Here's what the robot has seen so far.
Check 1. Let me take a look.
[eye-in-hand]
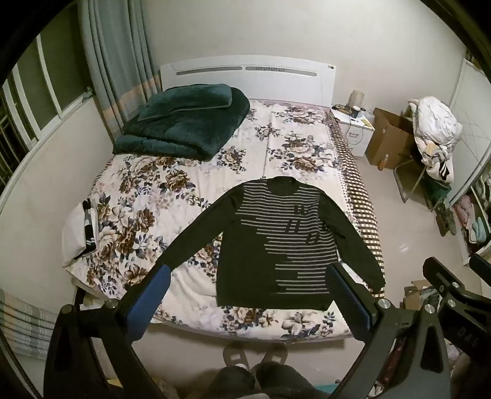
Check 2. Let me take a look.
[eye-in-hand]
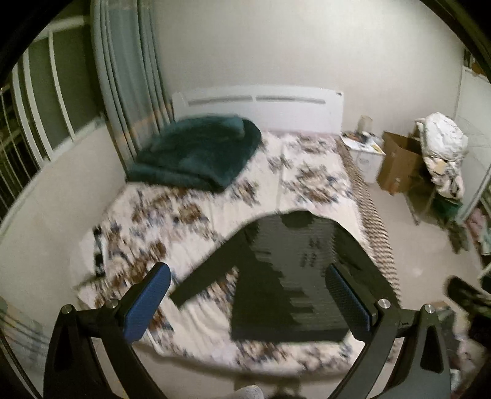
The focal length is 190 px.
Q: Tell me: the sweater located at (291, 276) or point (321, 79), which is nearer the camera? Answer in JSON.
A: {"answer": "sweater located at (291, 276)"}
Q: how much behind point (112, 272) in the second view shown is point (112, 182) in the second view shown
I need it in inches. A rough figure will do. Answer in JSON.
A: {"answer_in": 21}
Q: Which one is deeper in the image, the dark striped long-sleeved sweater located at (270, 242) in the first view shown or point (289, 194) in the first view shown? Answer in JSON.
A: {"answer": "point (289, 194) in the first view shown"}
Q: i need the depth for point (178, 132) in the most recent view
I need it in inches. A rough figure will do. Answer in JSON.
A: {"answer_in": 46}
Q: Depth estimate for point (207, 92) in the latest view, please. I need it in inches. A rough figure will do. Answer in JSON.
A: {"answer_in": 61}
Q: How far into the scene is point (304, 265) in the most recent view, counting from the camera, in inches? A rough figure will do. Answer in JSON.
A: {"answer_in": 29}
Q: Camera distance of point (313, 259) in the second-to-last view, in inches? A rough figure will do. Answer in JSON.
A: {"answer_in": 27}
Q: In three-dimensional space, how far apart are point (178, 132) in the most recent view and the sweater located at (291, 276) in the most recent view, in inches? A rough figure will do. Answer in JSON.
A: {"answer_in": 44}
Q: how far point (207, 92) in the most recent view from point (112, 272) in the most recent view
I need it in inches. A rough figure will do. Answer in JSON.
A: {"answer_in": 65}
